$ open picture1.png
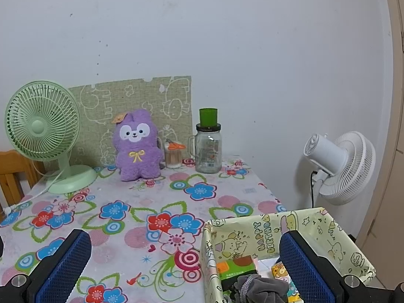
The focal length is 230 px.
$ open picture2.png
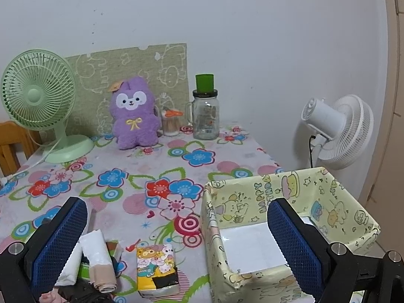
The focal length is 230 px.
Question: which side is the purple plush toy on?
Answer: left

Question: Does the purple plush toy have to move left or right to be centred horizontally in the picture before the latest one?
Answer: right

